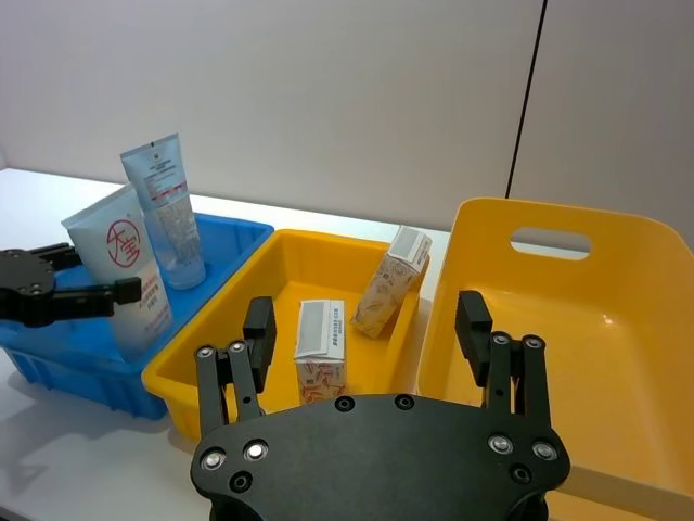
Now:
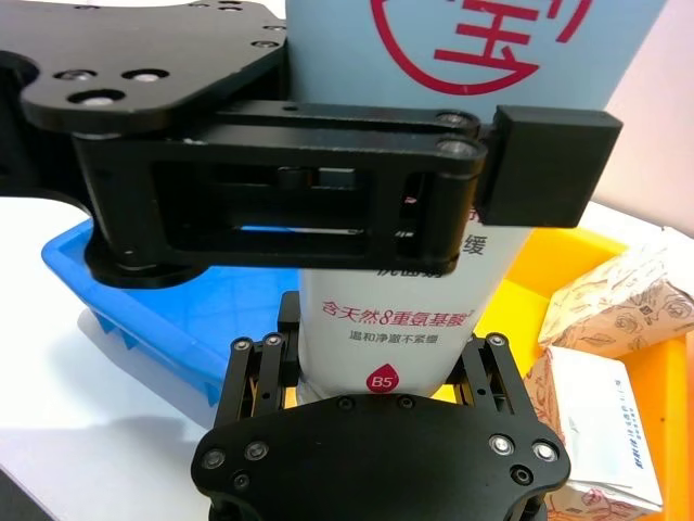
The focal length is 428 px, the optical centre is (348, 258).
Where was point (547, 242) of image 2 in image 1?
[343, 253]
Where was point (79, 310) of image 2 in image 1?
[7, 374]
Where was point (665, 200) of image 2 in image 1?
[443, 212]
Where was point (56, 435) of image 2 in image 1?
out of view
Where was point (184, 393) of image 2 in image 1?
[94, 407]
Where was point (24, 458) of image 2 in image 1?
out of view
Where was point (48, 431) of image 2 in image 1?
out of view
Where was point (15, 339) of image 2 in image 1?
out of view
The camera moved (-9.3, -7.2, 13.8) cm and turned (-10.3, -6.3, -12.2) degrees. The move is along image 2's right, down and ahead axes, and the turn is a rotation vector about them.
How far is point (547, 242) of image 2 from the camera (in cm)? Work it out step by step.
In image 1: (343, 253)
Lens distortion: small
Without the rotation = (343, 253) rotated by (10.3, 6.3, 12.2) degrees = (400, 179)
Parallax in x = 400 - 547 = -147 px
Pixels from centre = 400 - 348 = 52 px
Depth = (focal length * move right - pixels from centre * move ahead) / parallax = (428 * (-9.3) - 52 * 13.8) / (-147) = (-3980.4 - 717.6) / (-147) = -4698 / (-147) = 32.0 cm
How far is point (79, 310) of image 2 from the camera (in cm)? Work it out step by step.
In image 1: (7, 374)
Lens distortion: small
Without the rotation = (7, 374) rotated by (10.3, 6.3, 12.2) degrees = (75, 227)
Parallax in y = 227 - 310 = -83 px
Pixels from centre = 227 - 258 = -31 px
Depth = (focal length * move down - pixels from centre * move ahead) / parallax = (428 * (-7.2) - (-31) * 13.8) / (-83) = (-3081.6 - (-427.8)) / (-83) = -2653.8 / (-83) = 32.0 cm
